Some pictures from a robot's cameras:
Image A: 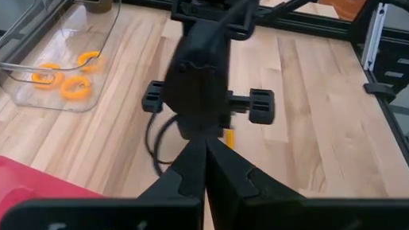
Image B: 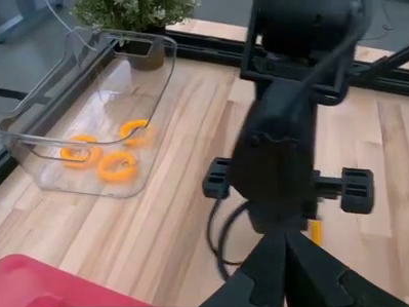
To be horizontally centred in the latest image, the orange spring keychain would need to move right.
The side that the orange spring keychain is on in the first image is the left.
